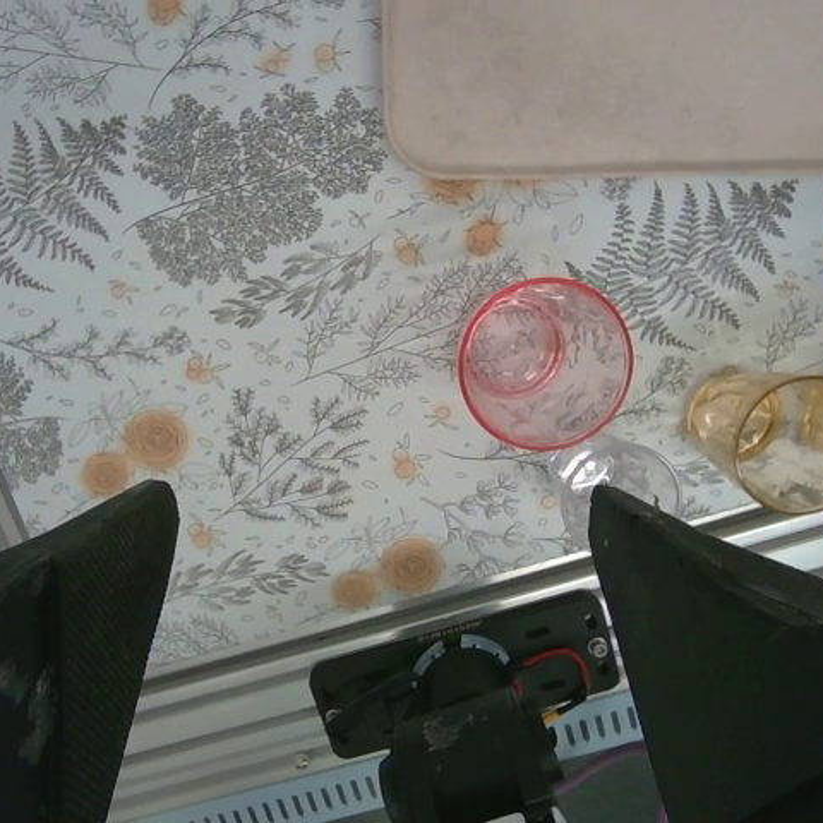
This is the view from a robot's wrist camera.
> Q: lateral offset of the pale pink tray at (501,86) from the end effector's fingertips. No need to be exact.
Best guess: 67 mm to the right.
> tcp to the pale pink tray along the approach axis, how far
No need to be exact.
About 304 mm, forward only.
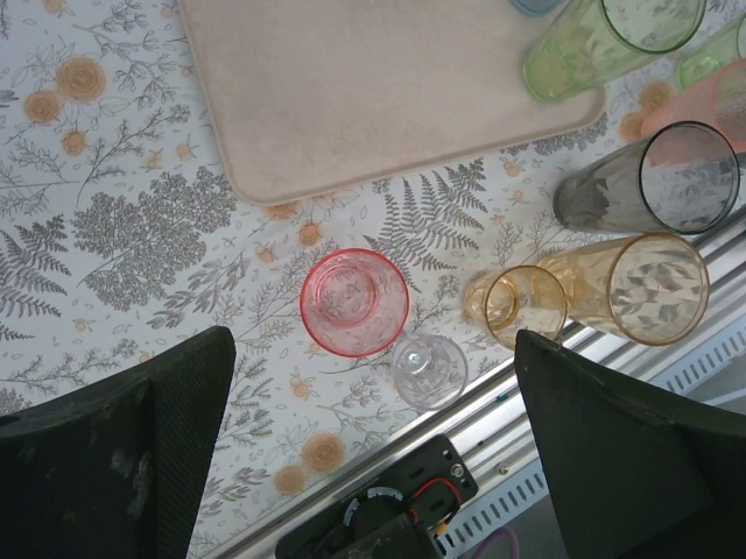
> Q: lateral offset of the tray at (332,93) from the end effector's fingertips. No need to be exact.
Best guess: 39 mm to the left.
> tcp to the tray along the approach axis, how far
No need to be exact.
About 327 mm, forward only.
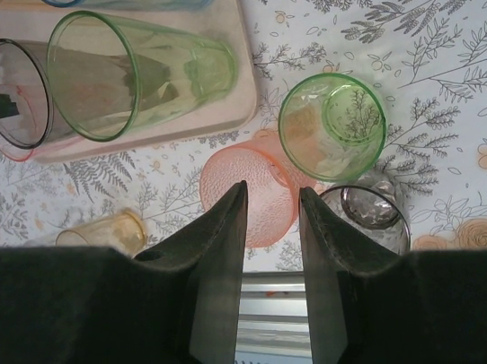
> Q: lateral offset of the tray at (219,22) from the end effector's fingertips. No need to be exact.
Best guess: 53 mm to the left.
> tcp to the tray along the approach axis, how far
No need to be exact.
About 222 mm, forward only.
